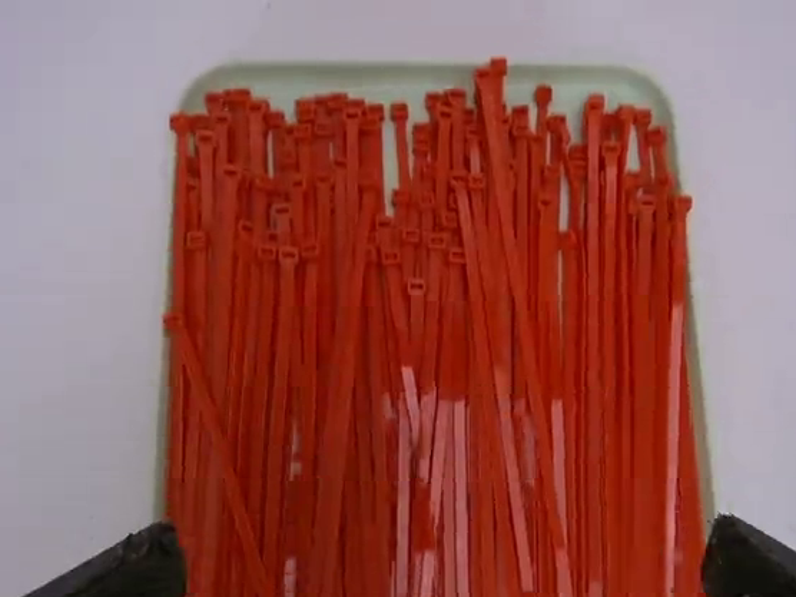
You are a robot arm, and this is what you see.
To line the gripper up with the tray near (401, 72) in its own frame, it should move 23 mm left and 73 mm up.
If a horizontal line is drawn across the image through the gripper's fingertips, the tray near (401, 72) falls above it.
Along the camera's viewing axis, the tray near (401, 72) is 306 mm out.
